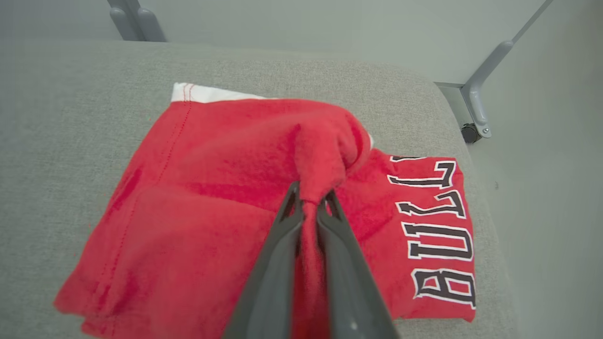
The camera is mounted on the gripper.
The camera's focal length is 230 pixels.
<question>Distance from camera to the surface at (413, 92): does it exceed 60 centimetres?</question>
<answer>no</answer>
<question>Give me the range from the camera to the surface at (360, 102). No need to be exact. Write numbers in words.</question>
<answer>twenty-seven centimetres</answer>
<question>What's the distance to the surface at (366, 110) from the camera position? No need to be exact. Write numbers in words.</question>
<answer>twenty-six centimetres</answer>
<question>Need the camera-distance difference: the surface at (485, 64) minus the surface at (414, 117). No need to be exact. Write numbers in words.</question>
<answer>forty centimetres</answer>
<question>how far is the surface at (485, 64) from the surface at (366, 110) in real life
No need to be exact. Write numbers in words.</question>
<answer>sixty-six centimetres</answer>
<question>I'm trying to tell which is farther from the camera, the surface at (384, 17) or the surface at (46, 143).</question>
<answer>the surface at (384, 17)</answer>
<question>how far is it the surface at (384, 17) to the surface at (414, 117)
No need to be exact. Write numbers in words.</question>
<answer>forty-three centimetres</answer>
